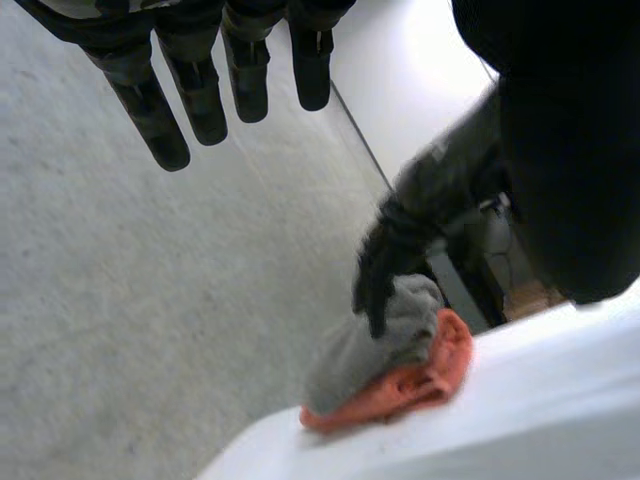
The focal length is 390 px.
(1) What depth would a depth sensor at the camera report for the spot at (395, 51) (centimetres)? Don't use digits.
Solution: Two hundred thirty-nine centimetres
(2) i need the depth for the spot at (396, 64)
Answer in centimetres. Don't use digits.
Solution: Two hundred forty-one centimetres
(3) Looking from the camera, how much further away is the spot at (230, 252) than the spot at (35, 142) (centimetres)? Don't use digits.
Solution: Thirty centimetres
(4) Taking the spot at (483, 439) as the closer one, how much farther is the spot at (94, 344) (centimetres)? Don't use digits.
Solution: Twenty-seven centimetres
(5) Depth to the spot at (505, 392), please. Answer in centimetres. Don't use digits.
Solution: Forty centimetres
